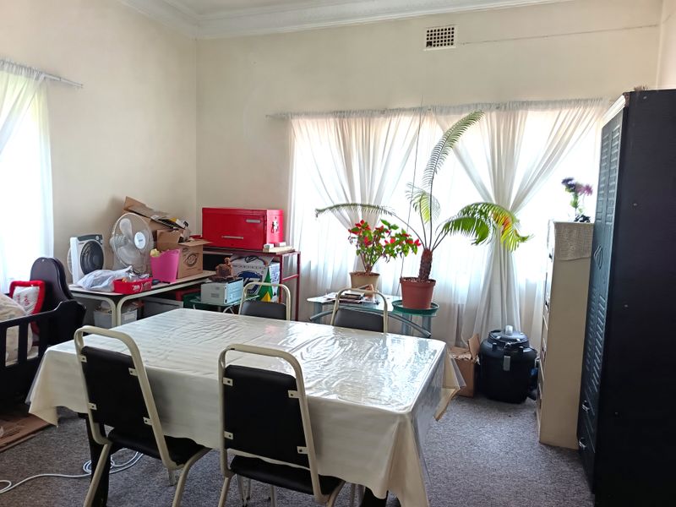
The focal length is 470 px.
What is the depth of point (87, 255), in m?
3.728
